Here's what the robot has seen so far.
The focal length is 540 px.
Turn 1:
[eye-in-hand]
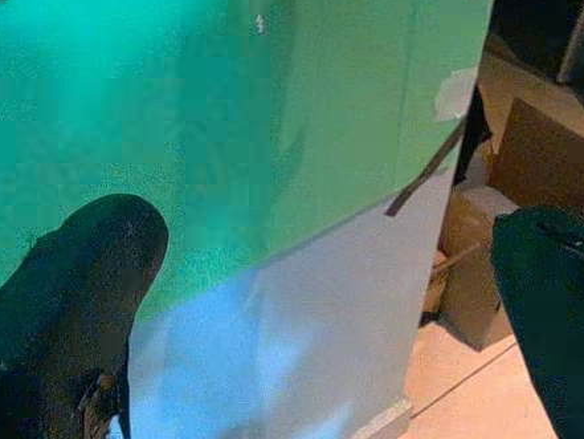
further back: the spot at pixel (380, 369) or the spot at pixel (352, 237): the spot at pixel (380, 369)
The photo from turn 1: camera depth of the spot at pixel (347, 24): 31.9 centimeters
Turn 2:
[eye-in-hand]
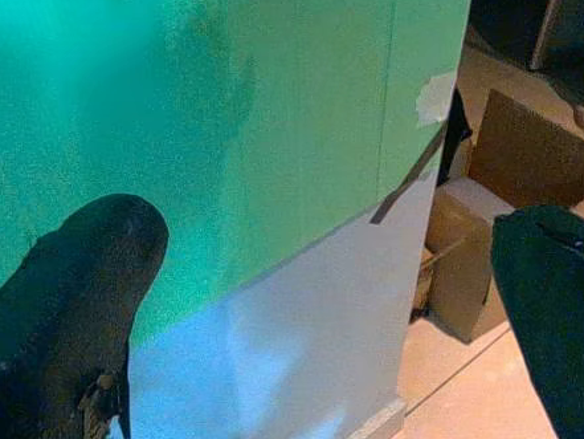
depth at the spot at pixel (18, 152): 23.3 centimeters
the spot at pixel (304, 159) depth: 36.9 centimeters
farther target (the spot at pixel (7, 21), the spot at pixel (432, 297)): the spot at pixel (432, 297)
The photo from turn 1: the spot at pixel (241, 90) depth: 30.3 centimeters
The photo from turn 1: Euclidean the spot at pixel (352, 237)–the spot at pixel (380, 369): 35.5 centimeters
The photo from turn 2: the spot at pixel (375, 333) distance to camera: 67.3 centimeters
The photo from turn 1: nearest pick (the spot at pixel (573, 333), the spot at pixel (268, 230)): the spot at pixel (573, 333)
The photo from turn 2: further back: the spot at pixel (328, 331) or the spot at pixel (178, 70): the spot at pixel (328, 331)
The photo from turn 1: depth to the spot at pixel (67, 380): 6.6 centimeters
